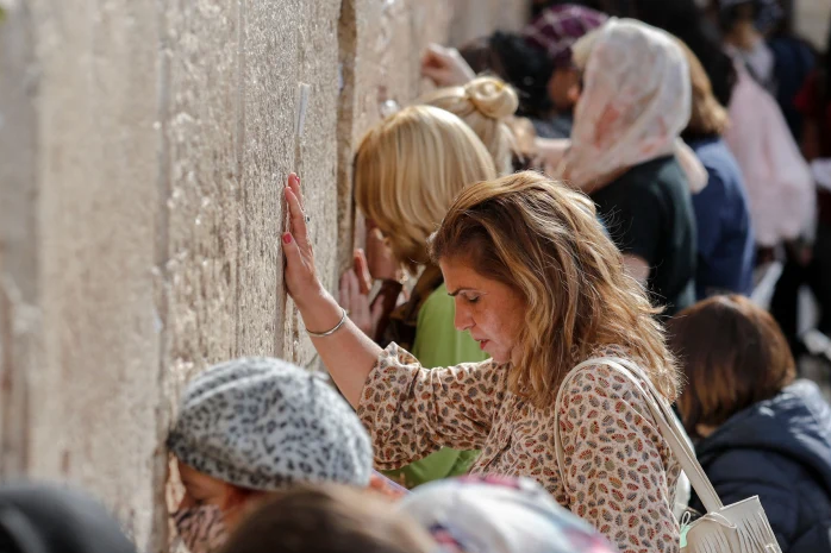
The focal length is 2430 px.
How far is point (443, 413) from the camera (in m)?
4.426
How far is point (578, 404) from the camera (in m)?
3.964
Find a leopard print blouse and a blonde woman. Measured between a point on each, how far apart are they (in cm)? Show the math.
Leopard print blouse: pixel (529, 442), depth ≈ 408.5 cm
Blonde woman: pixel (530, 369), depth ≈ 407.0 cm
Gap across the image ≈ 12.3 cm
Depth gap = 408.5 − 407.0 = 1.5 cm
Straight-line distance = √(gap across the image² + depth gap²) = √(12.3² + 1.5²) = 12.4 cm
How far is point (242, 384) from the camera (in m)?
3.212
